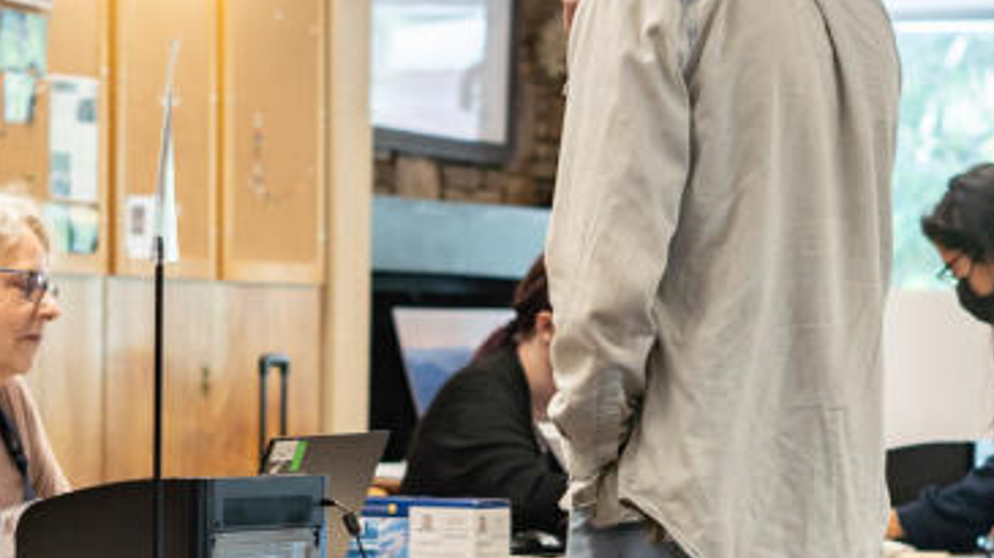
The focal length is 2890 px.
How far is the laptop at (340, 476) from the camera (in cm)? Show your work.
Endpoints: (260, 471), (376, 471)
Actual size ≈ 14.5 cm
Size in the image = 376 - 260 = 116 px
Depth = focal length · actual size / size in the image = 2890 · 14.5 / 116 = 361.2 cm
